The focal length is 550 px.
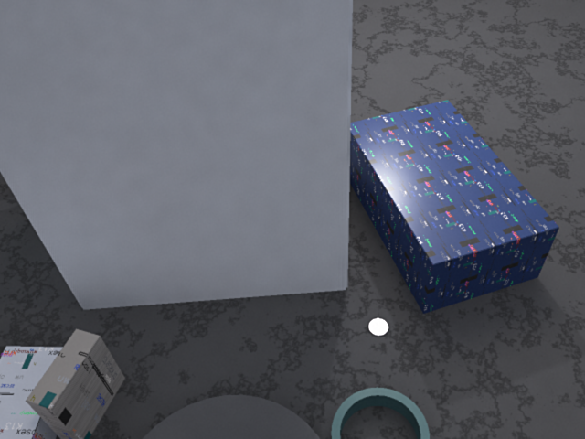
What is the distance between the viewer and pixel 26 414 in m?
0.54

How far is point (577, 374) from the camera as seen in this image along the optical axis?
571 millimetres

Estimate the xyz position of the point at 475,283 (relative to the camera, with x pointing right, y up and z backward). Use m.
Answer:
(0.208, -0.073, -0.622)

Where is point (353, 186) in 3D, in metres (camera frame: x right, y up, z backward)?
(0.086, 0.047, -0.778)

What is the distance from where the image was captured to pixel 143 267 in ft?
2.03

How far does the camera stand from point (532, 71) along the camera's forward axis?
0.96 meters

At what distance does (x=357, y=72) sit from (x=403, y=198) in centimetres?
42.2

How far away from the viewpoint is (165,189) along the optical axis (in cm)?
53.4

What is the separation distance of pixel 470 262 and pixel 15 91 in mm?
456

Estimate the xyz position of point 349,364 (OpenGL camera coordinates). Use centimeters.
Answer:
(6.2, -15.7, -59.7)

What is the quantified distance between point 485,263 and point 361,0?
2.543ft

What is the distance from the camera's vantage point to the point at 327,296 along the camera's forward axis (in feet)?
2.16

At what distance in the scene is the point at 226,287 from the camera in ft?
2.13

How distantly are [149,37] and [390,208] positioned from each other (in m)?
0.34

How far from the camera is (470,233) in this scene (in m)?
0.59

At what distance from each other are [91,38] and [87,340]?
0.28 meters

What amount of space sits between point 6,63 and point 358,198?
1.527ft

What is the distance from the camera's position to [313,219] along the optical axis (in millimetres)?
572
